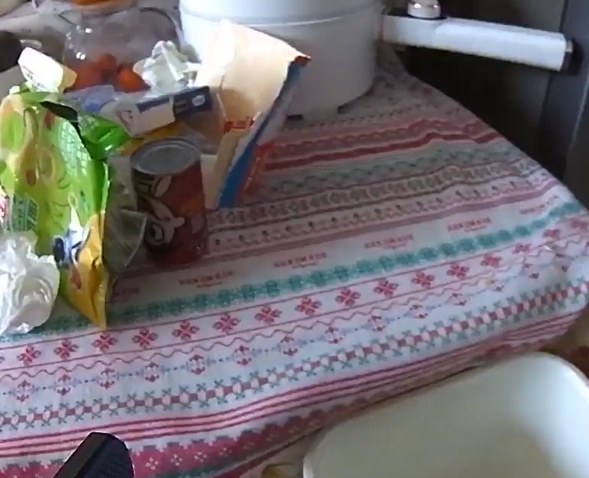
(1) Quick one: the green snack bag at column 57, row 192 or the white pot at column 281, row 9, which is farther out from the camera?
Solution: the white pot
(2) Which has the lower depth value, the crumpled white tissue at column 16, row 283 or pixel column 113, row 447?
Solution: pixel column 113, row 447
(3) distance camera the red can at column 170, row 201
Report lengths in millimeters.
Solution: approx. 357 mm
